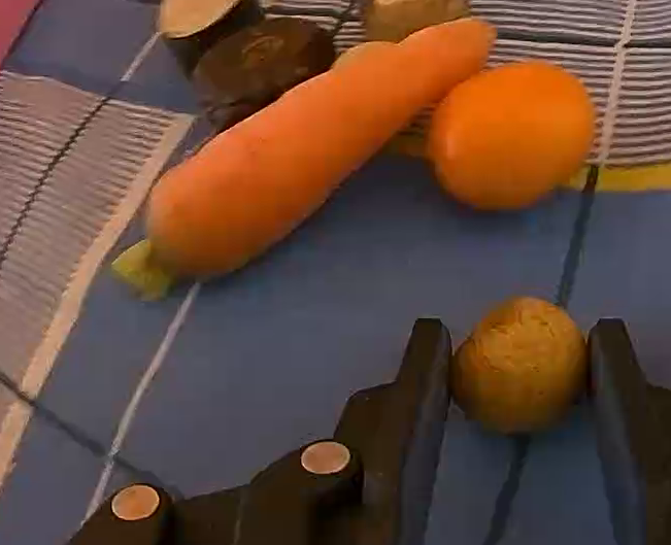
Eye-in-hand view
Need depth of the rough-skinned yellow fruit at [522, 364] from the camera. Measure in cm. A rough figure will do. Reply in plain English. It's about 11 centimetres away.
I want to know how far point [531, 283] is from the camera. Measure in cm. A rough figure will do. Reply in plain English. 14 centimetres from the camera.
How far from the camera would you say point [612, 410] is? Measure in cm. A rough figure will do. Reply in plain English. About 9 centimetres.
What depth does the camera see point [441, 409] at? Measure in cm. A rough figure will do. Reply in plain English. Point [441, 409] sits about 11 centimetres away.
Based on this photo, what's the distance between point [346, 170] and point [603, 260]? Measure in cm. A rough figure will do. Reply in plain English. 6 centimetres
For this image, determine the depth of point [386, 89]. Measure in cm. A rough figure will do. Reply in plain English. 14 centimetres from the camera.
